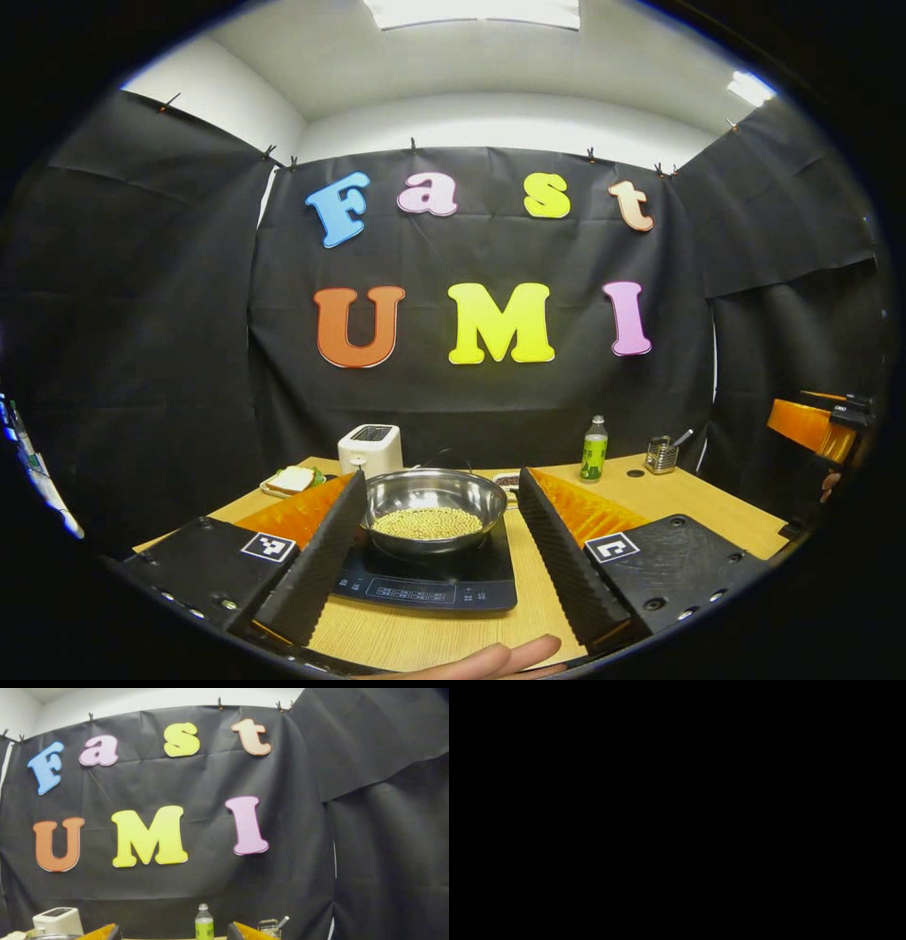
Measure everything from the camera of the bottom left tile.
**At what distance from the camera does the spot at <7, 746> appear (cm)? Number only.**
78.0

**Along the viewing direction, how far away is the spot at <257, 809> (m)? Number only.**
1.031

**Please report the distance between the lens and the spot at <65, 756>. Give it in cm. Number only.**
96.3

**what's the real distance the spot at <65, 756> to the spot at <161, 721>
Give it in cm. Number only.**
61.3

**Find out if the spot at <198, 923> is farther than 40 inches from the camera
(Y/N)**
N

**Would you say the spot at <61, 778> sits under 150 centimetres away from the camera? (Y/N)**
Y

